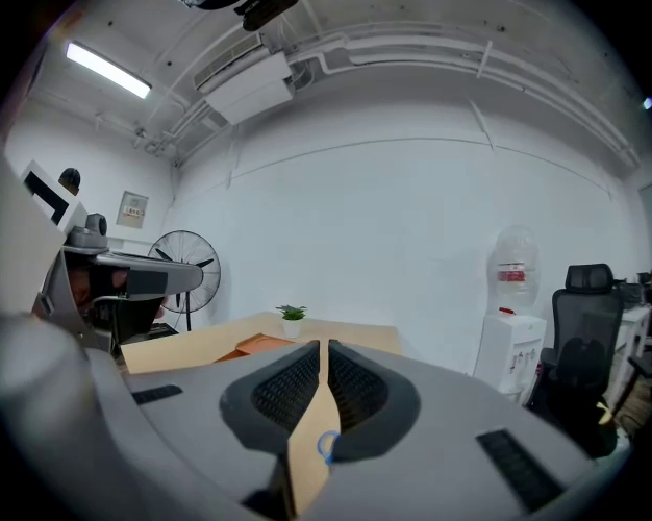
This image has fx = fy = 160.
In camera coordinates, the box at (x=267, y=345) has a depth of 48.4 centimeters.
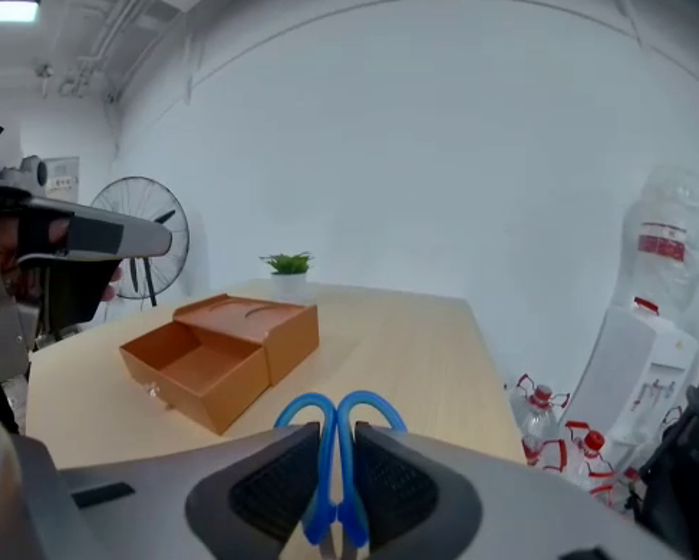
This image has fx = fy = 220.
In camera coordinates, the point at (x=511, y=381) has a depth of 71.1 centimeters.
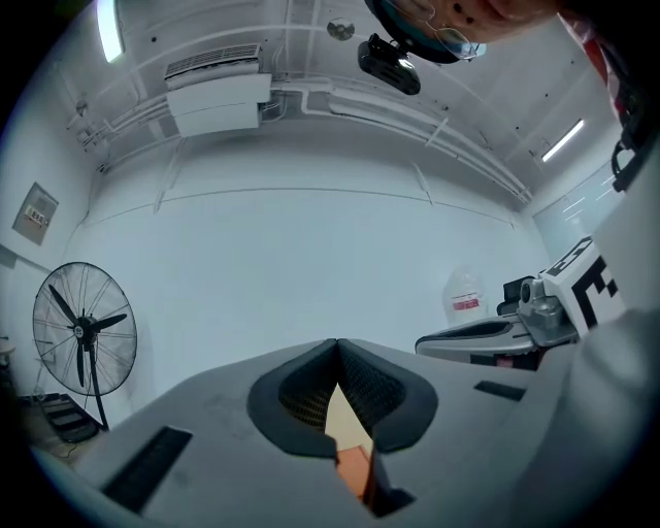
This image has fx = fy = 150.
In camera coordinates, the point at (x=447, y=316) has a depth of 98.9 centimeters.
